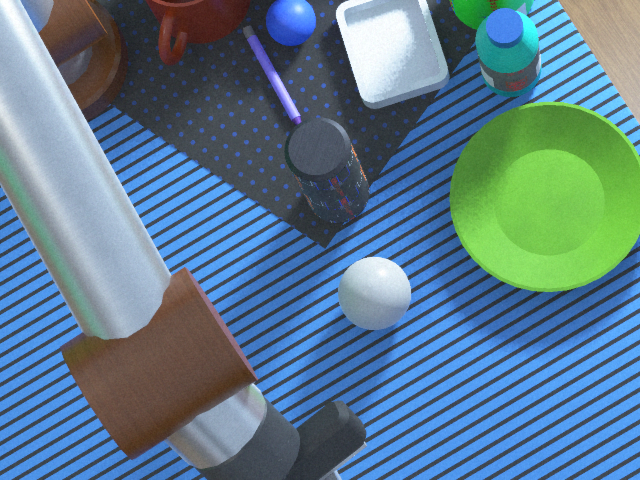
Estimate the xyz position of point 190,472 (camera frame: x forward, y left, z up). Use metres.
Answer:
(1.741, 0.107, -0.193)

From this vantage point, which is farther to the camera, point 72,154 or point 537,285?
point 537,285

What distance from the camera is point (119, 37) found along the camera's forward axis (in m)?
1.814

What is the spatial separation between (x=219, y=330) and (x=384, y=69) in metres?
0.526

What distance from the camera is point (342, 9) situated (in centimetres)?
180.6

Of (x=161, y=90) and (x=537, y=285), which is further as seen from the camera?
(x=161, y=90)

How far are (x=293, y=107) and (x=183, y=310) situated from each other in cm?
49.4

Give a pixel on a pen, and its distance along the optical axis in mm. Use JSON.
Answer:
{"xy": [272, 74], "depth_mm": 1809}

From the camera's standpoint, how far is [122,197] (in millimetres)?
1355

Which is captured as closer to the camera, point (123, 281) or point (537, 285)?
point (123, 281)

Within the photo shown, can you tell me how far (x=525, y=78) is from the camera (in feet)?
5.736

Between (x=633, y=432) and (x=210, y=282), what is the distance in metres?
0.375

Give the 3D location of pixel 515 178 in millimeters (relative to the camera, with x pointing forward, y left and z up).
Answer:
(1761, -164, 52)

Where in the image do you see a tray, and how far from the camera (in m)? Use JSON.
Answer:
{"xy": [392, 49], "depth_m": 1.806}

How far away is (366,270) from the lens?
1.704 metres

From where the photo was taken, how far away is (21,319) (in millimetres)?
1796

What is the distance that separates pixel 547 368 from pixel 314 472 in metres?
0.355

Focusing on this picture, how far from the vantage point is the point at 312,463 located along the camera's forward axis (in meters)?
1.422

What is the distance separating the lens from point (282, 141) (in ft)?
5.913
